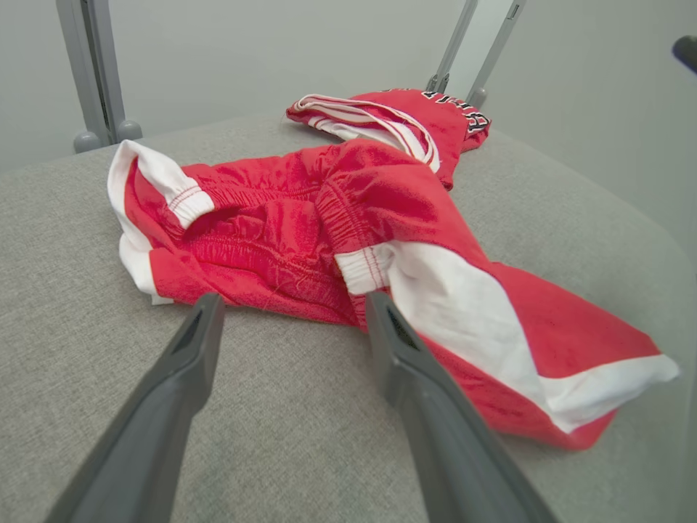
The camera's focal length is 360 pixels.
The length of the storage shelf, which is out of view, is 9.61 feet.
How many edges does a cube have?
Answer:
Twelve edges.
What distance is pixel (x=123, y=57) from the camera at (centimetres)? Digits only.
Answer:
47.6
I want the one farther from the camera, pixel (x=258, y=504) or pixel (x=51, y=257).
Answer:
pixel (x=51, y=257)
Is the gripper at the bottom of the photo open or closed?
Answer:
It is open.
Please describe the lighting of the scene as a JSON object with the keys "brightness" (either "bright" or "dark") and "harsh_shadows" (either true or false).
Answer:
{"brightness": "bright", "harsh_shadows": false}
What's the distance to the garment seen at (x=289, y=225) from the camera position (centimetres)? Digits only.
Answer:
19.9
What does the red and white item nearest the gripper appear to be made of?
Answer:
It appears to be made of soft woven or knitted fabric.
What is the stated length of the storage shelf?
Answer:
The stated length of the storage shelf is 9.61 feet.
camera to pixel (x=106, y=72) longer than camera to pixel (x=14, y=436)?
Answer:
yes
